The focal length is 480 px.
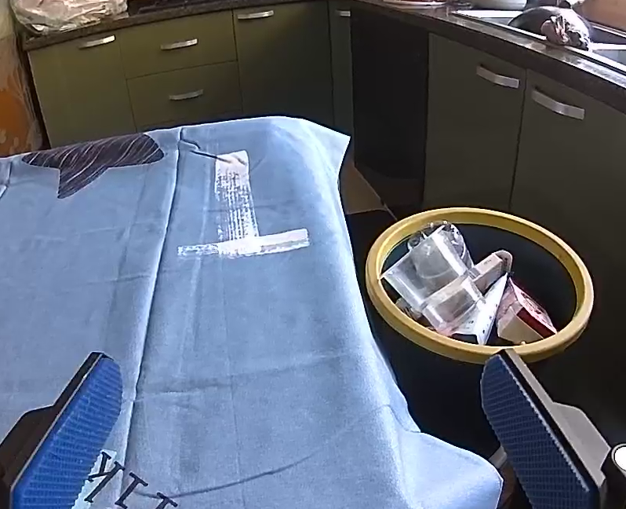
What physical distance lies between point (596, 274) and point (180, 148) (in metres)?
0.685

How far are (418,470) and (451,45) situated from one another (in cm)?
100.4

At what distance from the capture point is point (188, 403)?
294mm

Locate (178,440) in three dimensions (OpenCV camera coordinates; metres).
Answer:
(-0.081, 0.113, 0.271)

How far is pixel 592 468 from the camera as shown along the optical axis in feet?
0.222

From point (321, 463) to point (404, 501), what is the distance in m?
0.052

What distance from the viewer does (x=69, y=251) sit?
0.443 m

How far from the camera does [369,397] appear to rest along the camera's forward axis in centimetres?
29.4

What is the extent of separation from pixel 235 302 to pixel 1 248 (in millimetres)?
298

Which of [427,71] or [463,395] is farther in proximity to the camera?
[427,71]

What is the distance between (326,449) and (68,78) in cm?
195.7

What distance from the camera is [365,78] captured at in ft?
5.375

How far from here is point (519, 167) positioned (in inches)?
34.82

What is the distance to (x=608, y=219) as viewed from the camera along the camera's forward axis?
66.8cm

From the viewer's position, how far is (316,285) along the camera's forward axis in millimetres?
386

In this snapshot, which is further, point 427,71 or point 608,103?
point 427,71

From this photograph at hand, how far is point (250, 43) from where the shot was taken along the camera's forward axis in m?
1.852

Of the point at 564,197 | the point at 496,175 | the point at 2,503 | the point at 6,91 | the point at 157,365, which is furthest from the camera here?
the point at 6,91

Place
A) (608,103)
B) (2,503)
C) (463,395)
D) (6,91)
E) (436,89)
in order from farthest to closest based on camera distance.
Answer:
(6,91)
(436,89)
(608,103)
(463,395)
(2,503)

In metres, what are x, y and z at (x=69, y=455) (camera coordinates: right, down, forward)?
(-0.048, 0.041, 0.082)

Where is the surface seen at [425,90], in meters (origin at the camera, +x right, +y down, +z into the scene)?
(0.302, -0.431, 1.208)

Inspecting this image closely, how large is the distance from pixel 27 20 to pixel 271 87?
3.579 ft

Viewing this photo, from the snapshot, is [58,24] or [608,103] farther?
[58,24]
